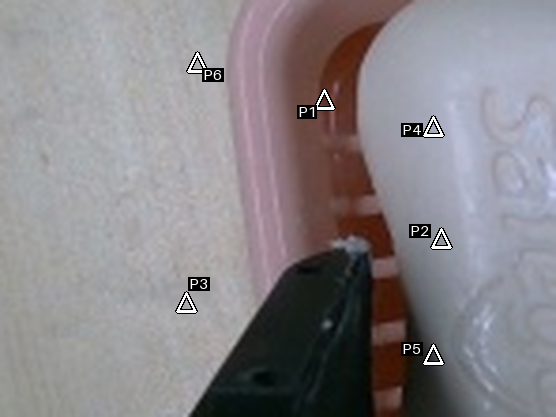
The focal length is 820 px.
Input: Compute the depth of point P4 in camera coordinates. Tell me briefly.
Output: Point P4 appears at a camera distance of 80 millimeters.
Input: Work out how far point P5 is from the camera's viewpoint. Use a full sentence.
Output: The estimated depth of point P5 from the camera is 78 millimeters.
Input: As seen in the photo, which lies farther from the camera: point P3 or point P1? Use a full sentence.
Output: In terms of distance to the camera, between point P3 and point P1 the larger belongs to point P3.
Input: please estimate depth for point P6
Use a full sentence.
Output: The distance from the camera to point P6 is 154 millimeters.
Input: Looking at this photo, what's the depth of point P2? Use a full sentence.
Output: From the viewpoint of this photo, point P2 is 78 millimeters away.
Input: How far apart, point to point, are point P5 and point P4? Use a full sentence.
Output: The segment joining point P5 and point P4 has a length of 23 millimeters.
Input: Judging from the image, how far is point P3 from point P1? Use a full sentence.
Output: Taking depth into account, point P3 and point P1 are 51 millimeters apart.
